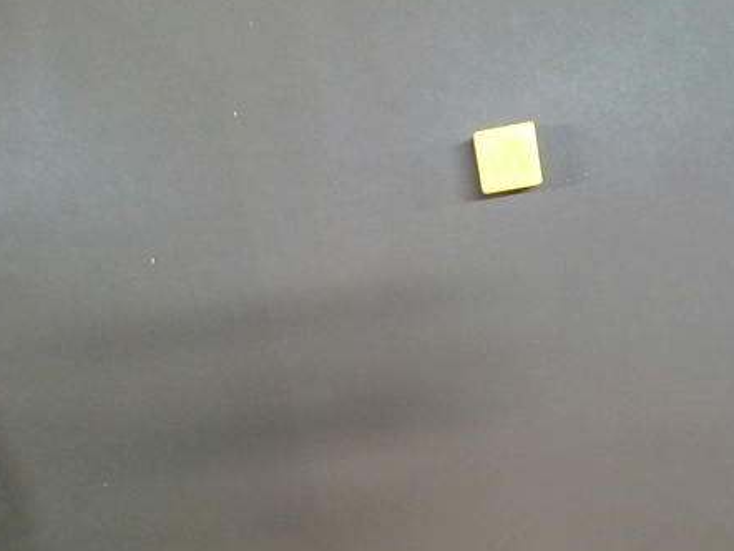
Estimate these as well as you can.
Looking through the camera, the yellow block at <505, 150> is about twenty inches away.
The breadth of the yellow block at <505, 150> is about two inches.
